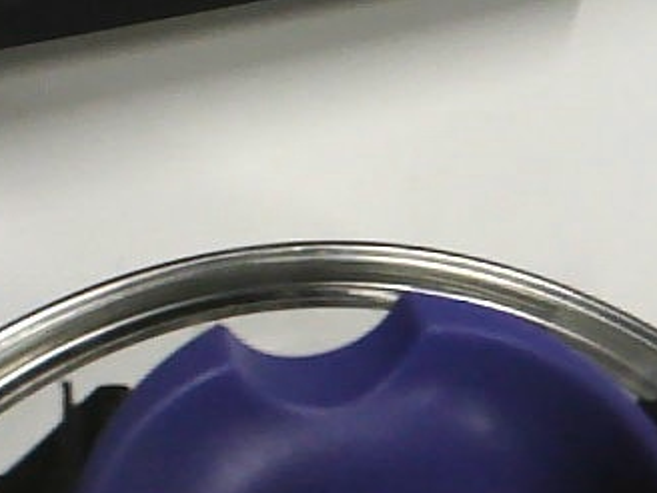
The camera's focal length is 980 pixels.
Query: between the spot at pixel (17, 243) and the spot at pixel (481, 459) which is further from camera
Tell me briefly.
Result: The spot at pixel (17, 243) is further away.
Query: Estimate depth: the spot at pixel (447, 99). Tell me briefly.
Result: 0.483 meters from the camera.
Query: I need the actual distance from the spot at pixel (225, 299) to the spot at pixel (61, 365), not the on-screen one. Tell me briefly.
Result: The distance is about 0.031 meters.
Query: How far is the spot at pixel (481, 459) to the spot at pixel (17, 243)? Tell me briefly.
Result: Approximately 0.329 meters.
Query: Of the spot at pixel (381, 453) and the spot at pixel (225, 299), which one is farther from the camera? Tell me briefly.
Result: The spot at pixel (225, 299), I'd say.
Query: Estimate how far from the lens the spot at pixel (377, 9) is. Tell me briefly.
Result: 0.444 meters or so.
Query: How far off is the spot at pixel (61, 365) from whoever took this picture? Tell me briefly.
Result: I'd say 0.179 meters.
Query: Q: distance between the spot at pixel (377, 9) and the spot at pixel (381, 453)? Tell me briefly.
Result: I'd say 0.371 meters.
